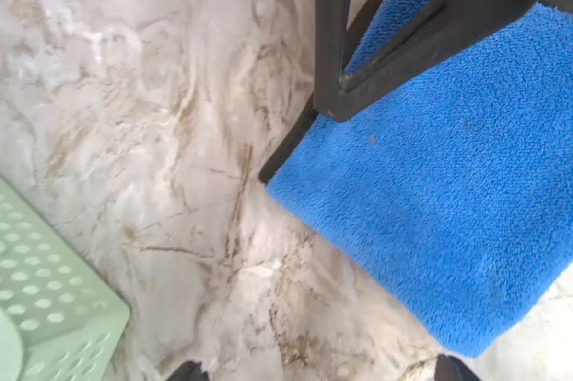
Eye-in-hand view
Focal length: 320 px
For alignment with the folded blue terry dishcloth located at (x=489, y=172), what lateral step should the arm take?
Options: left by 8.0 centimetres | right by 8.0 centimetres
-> right by 8.0 centimetres
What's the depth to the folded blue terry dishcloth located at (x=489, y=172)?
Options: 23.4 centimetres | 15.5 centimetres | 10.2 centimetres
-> 15.5 centimetres
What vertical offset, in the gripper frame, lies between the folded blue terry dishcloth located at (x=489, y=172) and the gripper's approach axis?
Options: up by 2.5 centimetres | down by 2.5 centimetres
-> up by 2.5 centimetres
